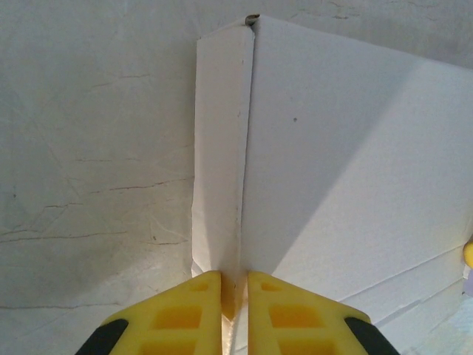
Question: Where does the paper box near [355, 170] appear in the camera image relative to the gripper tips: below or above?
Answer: above

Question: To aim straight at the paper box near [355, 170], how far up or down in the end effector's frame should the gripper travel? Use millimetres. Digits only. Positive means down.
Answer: -27

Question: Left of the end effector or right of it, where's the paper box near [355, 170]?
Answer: right

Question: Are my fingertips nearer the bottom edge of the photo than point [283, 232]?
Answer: yes

